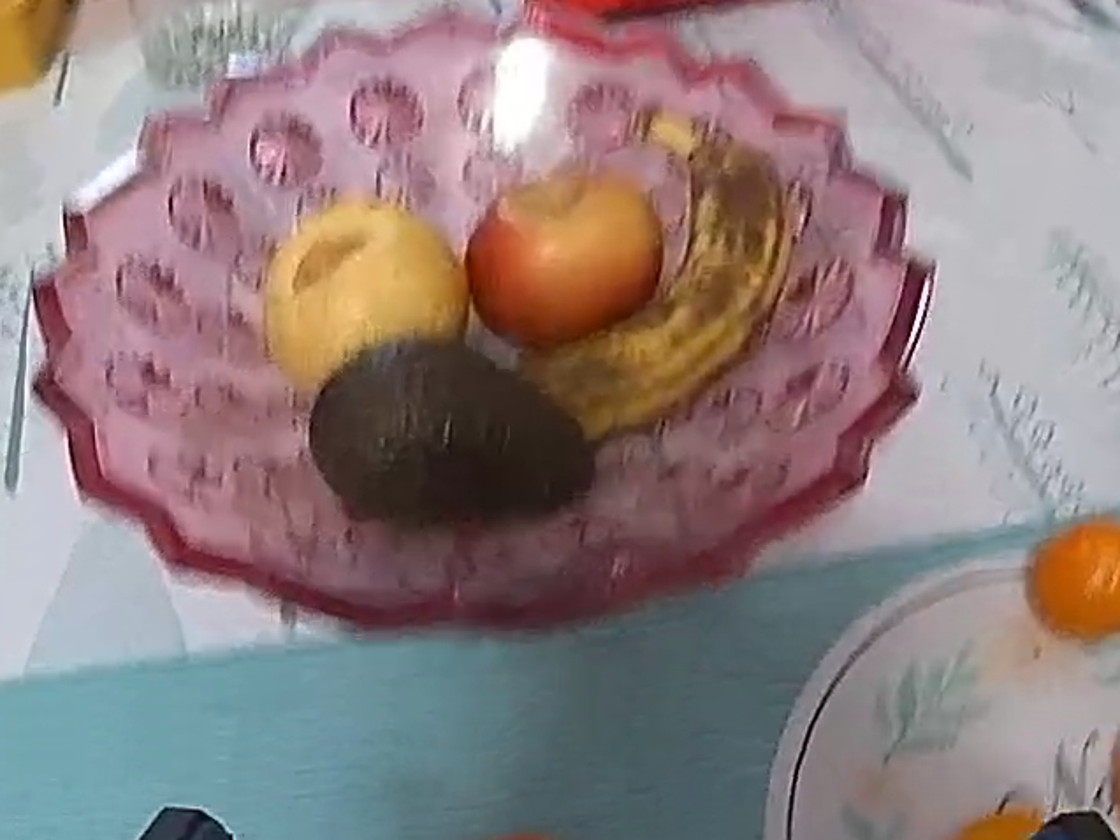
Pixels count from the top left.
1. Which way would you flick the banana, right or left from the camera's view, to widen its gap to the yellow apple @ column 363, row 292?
Right.
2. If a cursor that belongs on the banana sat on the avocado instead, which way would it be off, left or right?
Left.
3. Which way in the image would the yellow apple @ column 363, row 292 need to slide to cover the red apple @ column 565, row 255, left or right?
Right.
